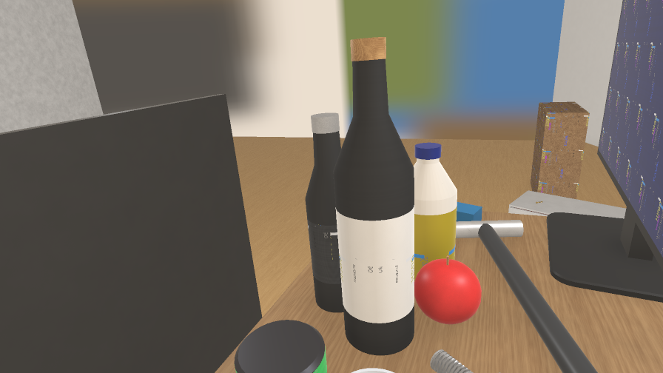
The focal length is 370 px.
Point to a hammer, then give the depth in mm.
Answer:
(527, 292), 414 mm

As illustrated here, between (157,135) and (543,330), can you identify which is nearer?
(543,330)

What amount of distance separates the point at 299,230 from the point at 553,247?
215.9 cm

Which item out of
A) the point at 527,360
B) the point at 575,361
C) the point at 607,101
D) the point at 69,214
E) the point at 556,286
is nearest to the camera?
the point at 575,361

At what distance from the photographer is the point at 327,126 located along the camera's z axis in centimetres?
38.5

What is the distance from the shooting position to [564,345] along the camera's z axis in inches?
13.34

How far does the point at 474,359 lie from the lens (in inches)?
14.26

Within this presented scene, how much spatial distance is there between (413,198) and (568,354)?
194 millimetres

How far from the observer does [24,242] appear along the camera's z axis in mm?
488

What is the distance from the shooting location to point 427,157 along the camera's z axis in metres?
0.423

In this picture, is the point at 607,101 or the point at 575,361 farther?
the point at 607,101

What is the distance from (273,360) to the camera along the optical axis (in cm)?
33.3

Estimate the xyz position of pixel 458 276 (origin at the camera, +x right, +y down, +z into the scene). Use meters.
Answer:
(0.133, 0.094, 0.388)

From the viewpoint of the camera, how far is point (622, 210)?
62.78 inches

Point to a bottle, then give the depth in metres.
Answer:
(375,214), 0.324 metres

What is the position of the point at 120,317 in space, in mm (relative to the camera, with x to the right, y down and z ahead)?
(-357, 222, 626)

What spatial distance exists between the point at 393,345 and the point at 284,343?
10.9 cm

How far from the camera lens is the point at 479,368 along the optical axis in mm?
351

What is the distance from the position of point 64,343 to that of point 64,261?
121mm
